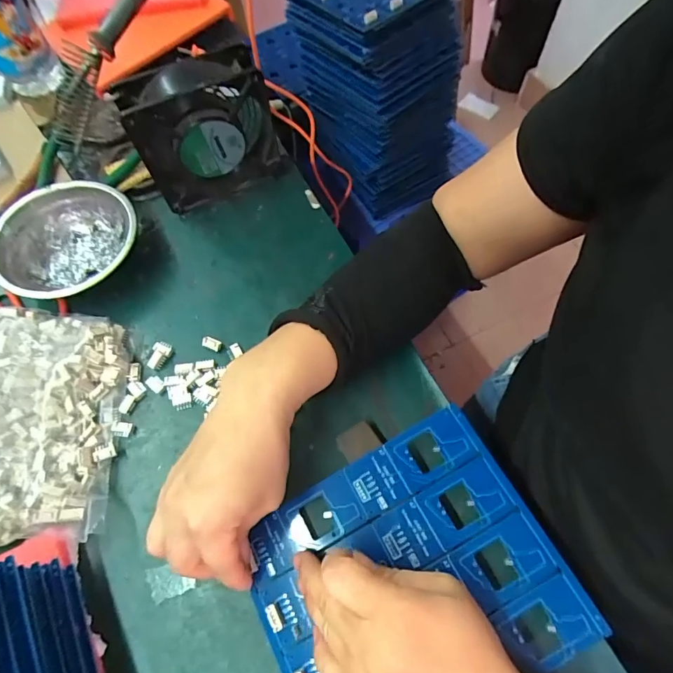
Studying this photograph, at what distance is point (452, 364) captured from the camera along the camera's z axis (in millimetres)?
1263

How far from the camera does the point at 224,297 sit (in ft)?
1.327

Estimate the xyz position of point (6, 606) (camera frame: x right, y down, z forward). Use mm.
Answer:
(-184, 151, 242)

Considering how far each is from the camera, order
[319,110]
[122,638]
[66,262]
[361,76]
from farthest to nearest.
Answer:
[319,110] > [361,76] > [66,262] > [122,638]

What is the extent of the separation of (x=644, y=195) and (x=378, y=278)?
19.6 centimetres

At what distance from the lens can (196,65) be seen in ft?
1.214

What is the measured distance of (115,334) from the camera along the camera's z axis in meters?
0.377

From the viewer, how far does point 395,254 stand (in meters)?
0.380

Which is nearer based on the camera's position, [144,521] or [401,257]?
[144,521]

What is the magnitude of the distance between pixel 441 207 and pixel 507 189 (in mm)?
67

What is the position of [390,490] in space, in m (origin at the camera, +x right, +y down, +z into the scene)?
(0.038, 0.108, 0.306)

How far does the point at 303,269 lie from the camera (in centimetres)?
41.5

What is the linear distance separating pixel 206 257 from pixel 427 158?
50.8 cm

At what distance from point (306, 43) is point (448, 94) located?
0.229 metres

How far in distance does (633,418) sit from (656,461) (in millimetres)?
21

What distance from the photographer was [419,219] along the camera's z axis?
38.6 centimetres

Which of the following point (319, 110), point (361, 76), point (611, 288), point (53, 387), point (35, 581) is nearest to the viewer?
point (611, 288)

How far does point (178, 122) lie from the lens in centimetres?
37.9

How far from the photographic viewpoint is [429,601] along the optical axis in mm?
221

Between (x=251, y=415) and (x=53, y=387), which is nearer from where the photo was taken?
(x=251, y=415)

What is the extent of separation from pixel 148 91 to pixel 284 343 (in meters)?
0.248

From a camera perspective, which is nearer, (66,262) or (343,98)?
(66,262)

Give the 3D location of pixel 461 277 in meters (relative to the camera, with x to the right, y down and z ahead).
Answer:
(0.109, -0.052, 0.384)
